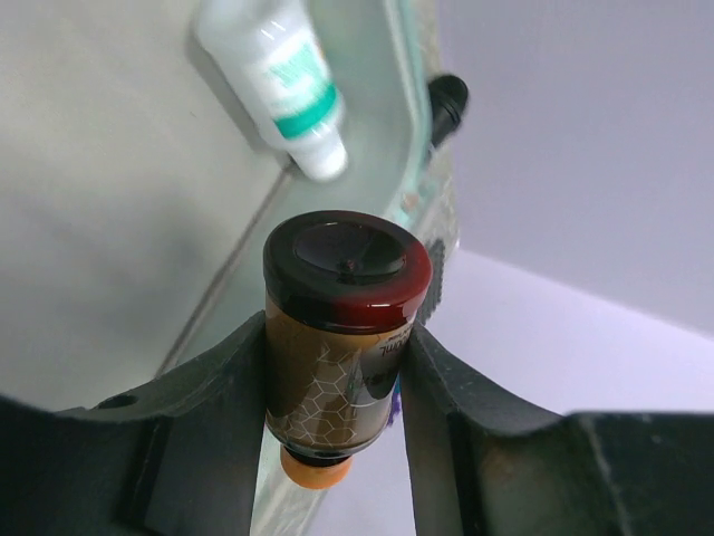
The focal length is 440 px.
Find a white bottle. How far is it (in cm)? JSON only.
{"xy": [261, 41], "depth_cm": 17.2}
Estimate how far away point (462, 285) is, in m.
0.723
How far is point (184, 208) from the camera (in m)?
0.221
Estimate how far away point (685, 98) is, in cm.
32.6
